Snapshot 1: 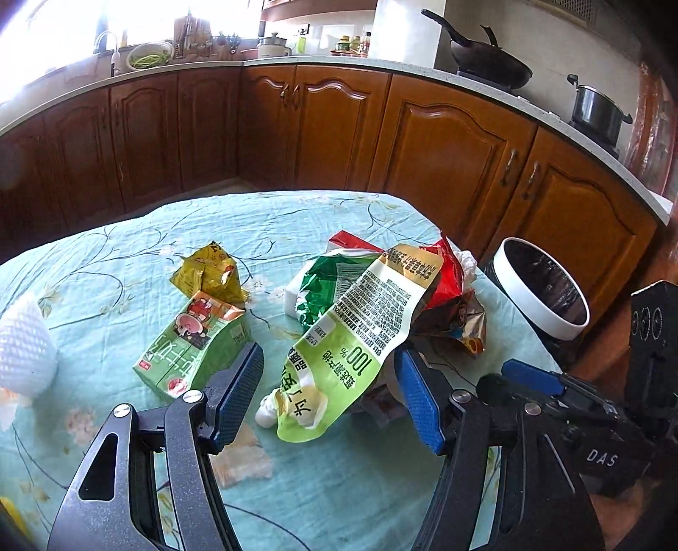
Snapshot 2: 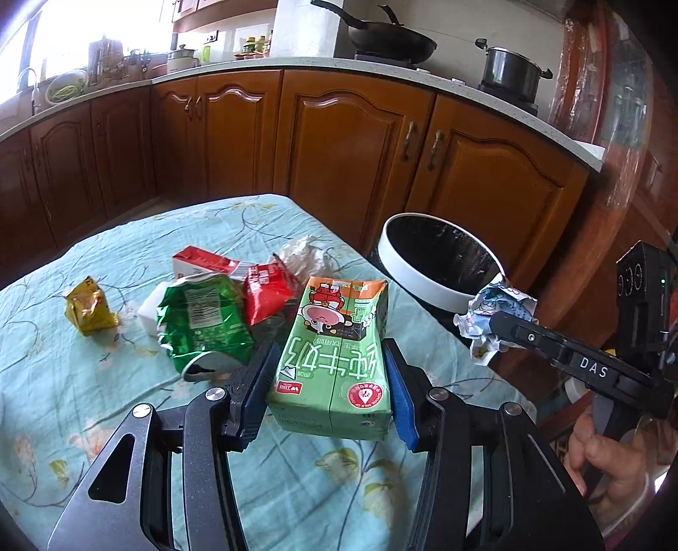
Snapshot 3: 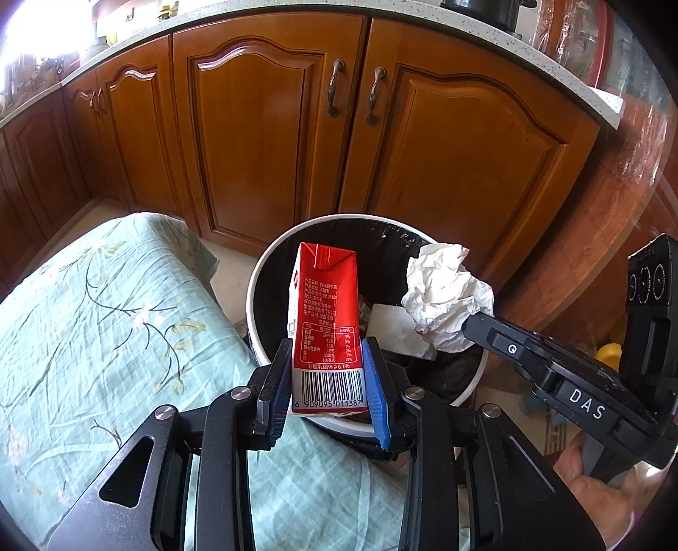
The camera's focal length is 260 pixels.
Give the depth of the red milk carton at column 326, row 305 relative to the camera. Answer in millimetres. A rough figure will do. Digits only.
122

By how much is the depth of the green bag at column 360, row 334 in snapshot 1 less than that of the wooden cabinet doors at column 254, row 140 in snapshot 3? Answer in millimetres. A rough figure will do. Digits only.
380

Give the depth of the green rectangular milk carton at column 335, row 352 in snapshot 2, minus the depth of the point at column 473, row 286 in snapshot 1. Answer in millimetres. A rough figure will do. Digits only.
-183

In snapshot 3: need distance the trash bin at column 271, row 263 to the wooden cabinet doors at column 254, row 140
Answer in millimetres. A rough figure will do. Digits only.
426

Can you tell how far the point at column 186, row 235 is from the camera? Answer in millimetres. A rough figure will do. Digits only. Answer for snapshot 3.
328

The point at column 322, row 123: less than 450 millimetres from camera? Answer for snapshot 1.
no

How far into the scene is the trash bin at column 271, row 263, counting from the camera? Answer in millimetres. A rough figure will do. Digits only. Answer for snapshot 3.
215

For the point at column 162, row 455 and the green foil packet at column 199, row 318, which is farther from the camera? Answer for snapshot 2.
green foil packet at column 199, row 318

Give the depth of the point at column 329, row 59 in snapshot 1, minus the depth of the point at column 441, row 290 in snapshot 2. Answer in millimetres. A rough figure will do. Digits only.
422

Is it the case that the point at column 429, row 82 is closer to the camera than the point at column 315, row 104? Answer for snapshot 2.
yes

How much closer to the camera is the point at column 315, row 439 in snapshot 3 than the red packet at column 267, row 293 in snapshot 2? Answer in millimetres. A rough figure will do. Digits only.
47

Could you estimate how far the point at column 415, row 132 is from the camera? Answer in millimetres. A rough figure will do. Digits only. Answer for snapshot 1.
663

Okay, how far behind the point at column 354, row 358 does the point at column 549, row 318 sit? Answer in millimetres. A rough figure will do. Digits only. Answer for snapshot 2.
435

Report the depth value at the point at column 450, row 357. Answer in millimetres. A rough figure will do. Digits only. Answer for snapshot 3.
228

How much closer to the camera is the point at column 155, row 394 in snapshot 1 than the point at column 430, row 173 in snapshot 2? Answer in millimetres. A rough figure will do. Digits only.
455

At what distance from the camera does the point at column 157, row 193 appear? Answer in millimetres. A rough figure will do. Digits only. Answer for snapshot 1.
1125

